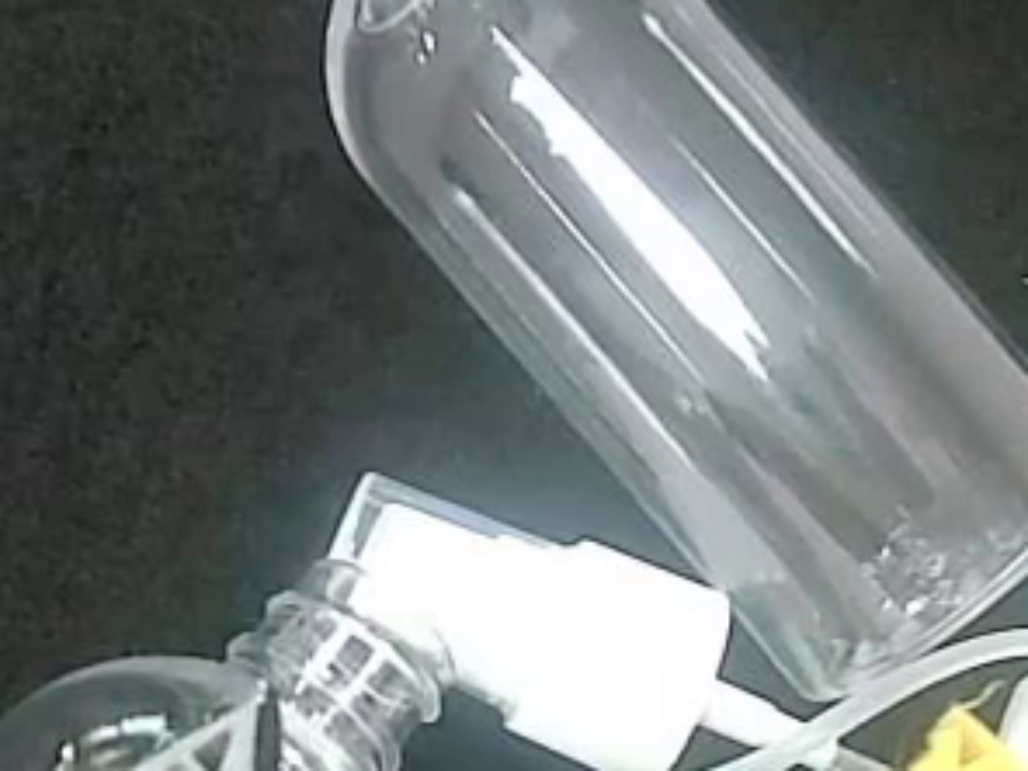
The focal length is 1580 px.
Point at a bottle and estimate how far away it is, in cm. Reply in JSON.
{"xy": [706, 286], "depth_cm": 17.1}
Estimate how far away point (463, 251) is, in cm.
18.2
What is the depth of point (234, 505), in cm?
18.4
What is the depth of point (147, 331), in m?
0.189
